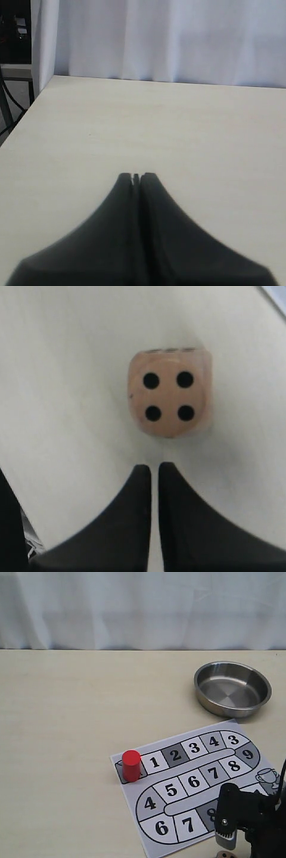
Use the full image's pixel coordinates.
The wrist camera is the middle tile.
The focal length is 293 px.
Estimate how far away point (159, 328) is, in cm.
11.9
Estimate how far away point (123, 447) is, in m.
0.137
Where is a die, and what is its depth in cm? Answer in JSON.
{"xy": [169, 393], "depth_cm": 10.7}
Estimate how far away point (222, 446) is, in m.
0.127
